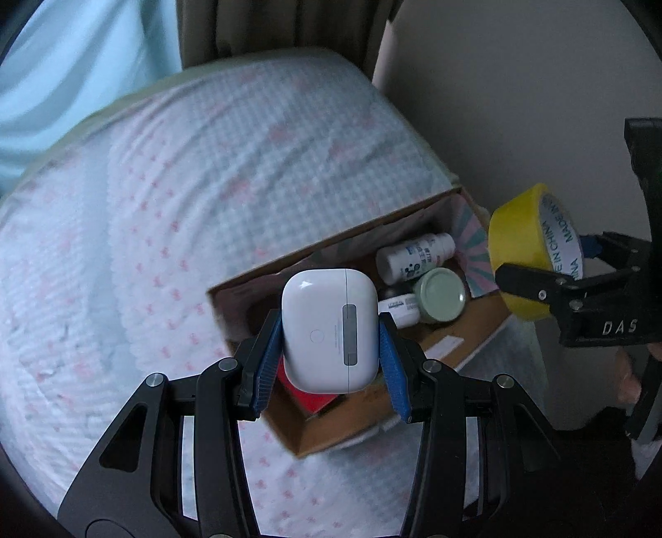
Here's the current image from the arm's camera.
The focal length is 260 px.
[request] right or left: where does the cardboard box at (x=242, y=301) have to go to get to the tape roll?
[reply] Right
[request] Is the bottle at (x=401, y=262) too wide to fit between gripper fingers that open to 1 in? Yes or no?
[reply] Yes
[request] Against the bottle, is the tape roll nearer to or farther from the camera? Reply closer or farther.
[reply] Closer
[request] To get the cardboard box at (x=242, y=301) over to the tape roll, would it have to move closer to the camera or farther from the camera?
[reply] Closer
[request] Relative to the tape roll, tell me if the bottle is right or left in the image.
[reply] Left
